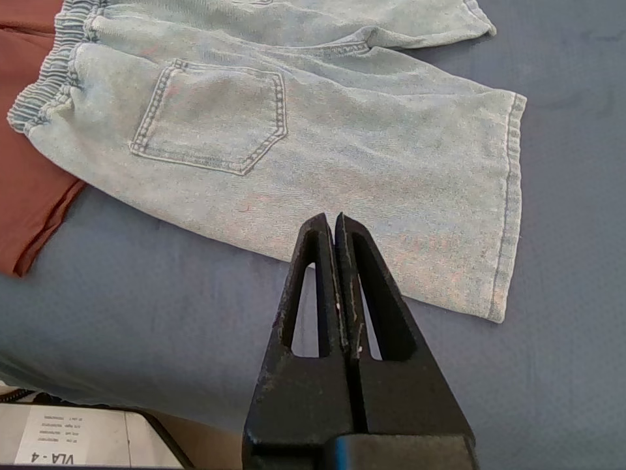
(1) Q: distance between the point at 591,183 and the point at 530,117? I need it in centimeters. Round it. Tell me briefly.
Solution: Around 10 centimetres.
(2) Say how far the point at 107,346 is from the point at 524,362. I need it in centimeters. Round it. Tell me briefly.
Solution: Looks like 38 centimetres.
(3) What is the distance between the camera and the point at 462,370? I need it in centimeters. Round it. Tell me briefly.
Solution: Roughly 38 centimetres from the viewpoint.
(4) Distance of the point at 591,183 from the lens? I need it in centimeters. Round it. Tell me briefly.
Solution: Roughly 46 centimetres.
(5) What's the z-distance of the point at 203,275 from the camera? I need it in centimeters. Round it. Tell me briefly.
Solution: About 40 centimetres from the camera.
